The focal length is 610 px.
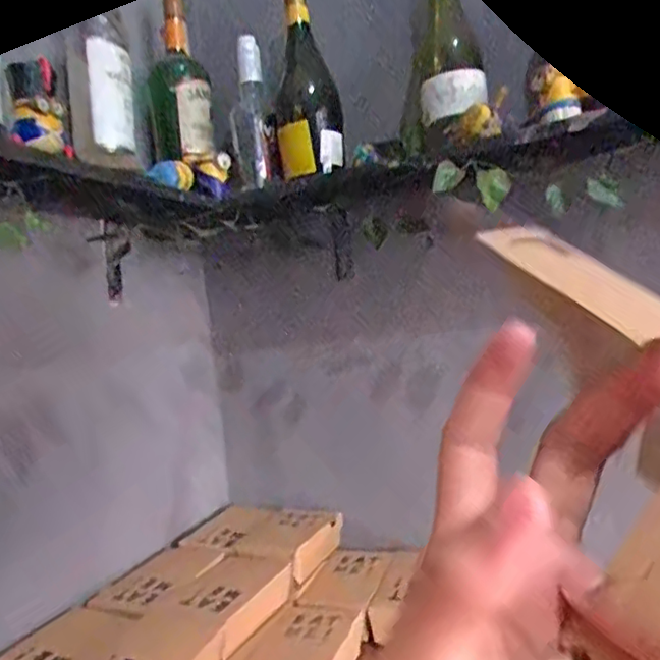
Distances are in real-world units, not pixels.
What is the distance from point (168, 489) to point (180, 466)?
0.04 meters

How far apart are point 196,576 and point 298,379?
0.33 m

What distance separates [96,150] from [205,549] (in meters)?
0.50

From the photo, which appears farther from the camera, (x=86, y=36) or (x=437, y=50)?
(x=437, y=50)

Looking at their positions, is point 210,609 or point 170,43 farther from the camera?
point 170,43

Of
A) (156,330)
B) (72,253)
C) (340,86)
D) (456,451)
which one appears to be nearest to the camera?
(456,451)

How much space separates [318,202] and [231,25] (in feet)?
0.81

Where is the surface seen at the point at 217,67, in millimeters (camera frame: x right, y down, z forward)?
(-143, -332, 771)

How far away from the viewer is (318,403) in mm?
952

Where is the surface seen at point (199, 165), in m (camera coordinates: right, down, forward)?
(-0.165, -0.208, 0.769)

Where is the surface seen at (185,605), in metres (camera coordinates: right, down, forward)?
(-0.158, 0.303, 0.669)

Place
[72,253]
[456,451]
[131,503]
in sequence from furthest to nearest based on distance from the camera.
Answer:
1. [131,503]
2. [72,253]
3. [456,451]

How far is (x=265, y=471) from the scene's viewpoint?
97.0 cm

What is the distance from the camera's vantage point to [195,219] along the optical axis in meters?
0.77

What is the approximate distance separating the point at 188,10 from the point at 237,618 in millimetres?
711

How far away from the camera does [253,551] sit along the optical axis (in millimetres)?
758

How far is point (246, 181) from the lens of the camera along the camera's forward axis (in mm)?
792

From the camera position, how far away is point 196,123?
83.6cm

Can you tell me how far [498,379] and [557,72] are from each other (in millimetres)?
582

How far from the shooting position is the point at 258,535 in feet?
2.63

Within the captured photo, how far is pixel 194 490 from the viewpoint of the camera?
1.00m

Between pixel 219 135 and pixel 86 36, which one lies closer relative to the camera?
pixel 86 36

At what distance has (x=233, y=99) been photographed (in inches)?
30.89
